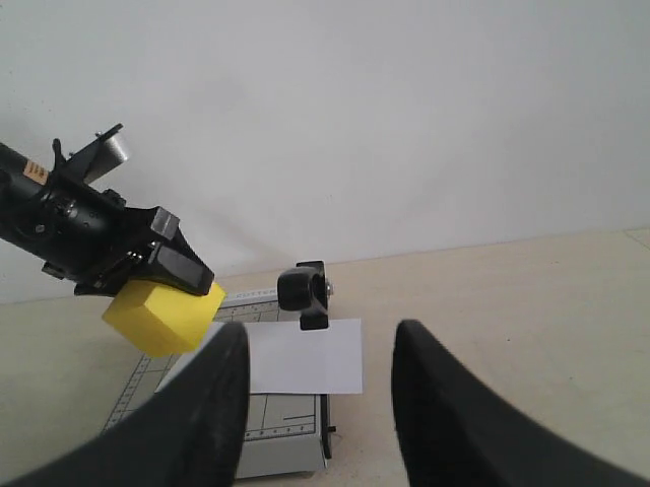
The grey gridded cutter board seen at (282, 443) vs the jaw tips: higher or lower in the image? Lower
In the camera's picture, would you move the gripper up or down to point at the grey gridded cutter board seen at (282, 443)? Down
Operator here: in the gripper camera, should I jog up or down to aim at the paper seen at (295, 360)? Down
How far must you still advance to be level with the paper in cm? 28.2 cm
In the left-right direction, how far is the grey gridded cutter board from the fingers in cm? Left by 2.7 cm
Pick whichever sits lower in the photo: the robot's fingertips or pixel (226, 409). Pixel (226, 409)
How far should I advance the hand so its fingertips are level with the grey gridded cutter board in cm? 18.8 cm
